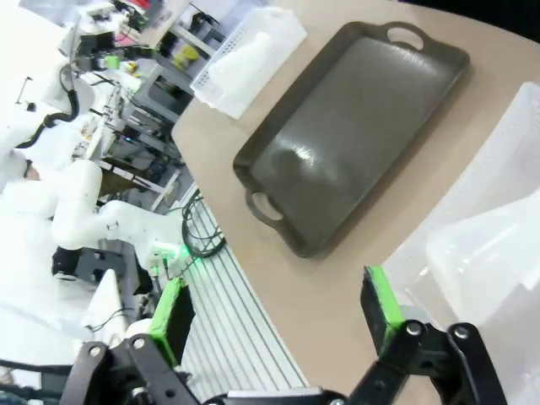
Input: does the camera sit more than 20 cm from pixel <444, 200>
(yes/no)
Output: Yes
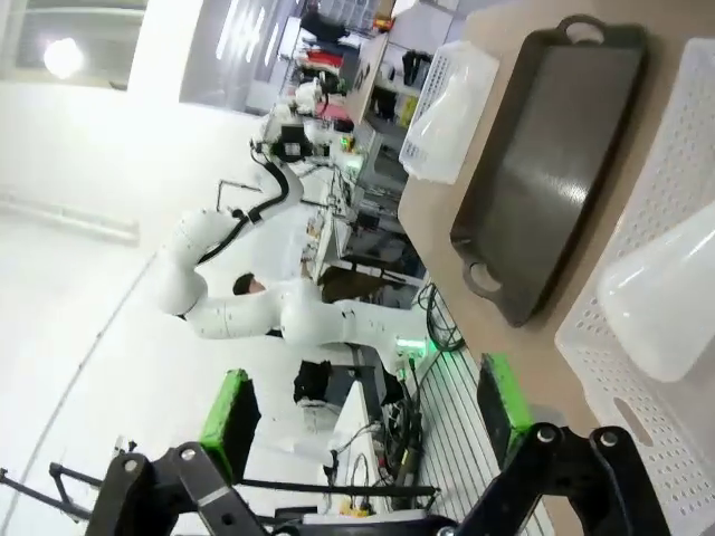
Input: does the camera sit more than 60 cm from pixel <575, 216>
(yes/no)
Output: No
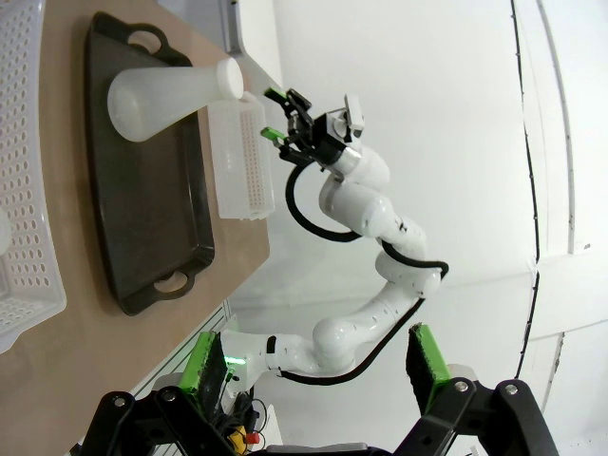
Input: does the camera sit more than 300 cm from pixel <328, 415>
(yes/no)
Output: No
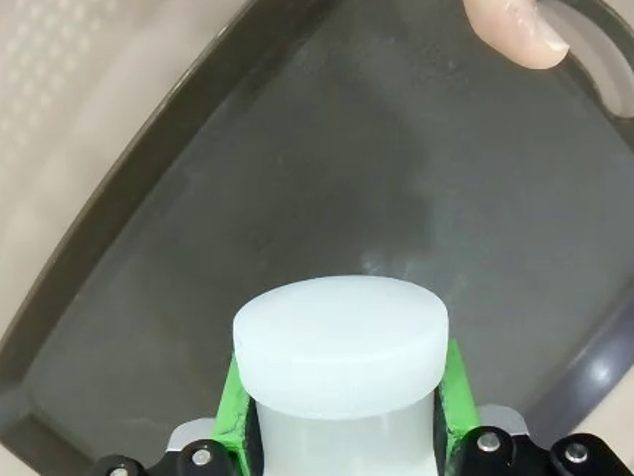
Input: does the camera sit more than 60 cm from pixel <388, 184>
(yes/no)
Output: No
